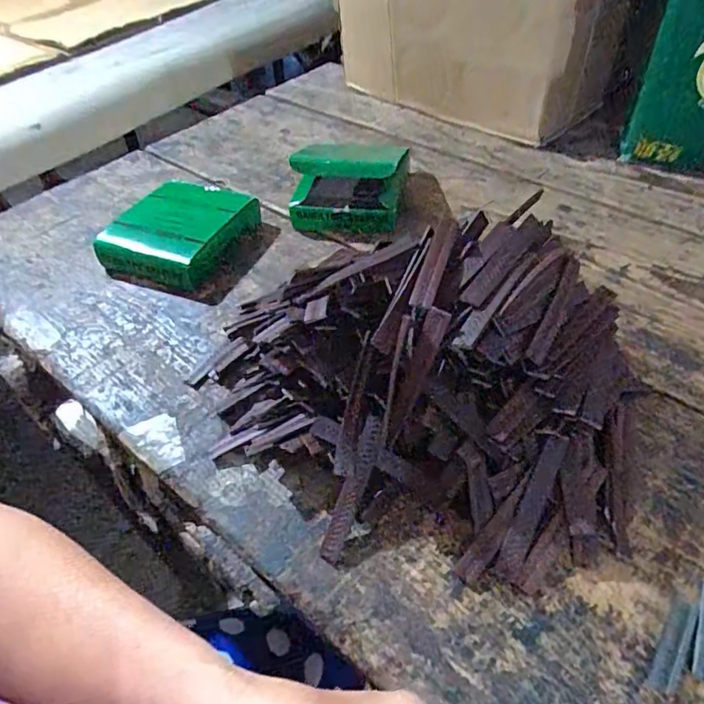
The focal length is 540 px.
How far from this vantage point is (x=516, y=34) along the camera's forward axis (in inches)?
24.35

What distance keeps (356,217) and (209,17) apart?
919mm

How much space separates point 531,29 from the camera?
60.7cm

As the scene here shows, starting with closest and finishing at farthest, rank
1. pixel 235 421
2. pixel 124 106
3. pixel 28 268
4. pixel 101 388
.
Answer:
pixel 235 421
pixel 101 388
pixel 28 268
pixel 124 106

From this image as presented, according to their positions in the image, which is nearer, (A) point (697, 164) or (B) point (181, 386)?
(B) point (181, 386)

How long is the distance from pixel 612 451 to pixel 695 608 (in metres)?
0.096

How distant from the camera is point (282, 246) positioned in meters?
0.569

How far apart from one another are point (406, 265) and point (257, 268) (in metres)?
0.220

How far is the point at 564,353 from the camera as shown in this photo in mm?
348

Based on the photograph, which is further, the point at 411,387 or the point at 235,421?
the point at 235,421

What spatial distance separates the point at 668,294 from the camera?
0.476 m

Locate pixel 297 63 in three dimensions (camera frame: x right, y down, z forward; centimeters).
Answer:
(-11.0, -57.6, 107.8)

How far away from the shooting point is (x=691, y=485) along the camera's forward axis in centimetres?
35.2

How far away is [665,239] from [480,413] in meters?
0.335

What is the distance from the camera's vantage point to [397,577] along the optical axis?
1.063 feet

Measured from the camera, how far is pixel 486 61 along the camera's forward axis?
66.0 centimetres

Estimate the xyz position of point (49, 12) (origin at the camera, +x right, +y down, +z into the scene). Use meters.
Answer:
(-0.641, -0.720, 1.146)

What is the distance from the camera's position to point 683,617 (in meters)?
0.295

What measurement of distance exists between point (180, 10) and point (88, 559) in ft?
3.945

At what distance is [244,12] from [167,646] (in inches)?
53.88

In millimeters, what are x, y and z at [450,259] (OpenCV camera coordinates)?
(64, -60, 349)

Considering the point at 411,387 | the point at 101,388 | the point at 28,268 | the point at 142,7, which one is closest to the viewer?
the point at 411,387

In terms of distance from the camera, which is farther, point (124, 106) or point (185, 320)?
point (124, 106)
